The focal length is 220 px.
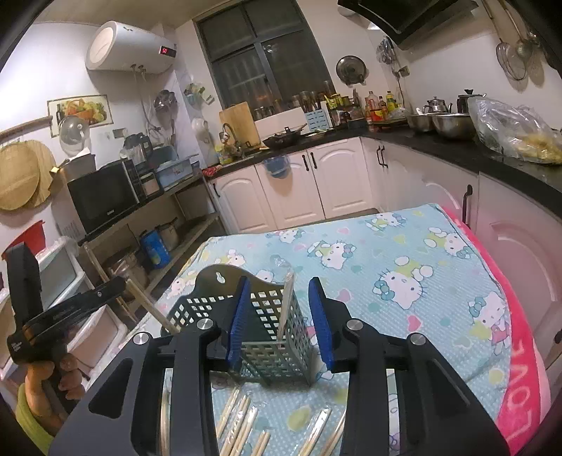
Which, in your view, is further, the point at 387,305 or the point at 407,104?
the point at 407,104

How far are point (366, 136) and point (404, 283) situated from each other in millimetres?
1199

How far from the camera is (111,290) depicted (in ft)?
0.600

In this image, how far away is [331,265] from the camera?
0.436 m

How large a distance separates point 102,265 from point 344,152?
1.672m

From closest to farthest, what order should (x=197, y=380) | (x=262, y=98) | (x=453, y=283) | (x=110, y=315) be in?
(x=197, y=380)
(x=453, y=283)
(x=110, y=315)
(x=262, y=98)

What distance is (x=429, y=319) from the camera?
23.5 cm

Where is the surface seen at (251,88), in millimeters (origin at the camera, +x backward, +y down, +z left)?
(-1915, -1506, 297)

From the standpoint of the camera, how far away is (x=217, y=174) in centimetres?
164.1

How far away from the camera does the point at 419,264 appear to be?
0.337 meters

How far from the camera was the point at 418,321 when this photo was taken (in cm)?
24.2

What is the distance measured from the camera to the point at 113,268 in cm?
77.2

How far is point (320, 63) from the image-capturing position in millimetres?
1605

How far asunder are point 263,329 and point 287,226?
154.3 cm

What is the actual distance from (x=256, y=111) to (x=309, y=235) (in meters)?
1.840

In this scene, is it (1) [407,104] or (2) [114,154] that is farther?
(1) [407,104]

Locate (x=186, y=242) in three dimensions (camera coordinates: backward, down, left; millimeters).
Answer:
(-1328, 79, 611)

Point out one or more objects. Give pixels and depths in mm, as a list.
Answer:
- caddy (272, 355): 201 mm
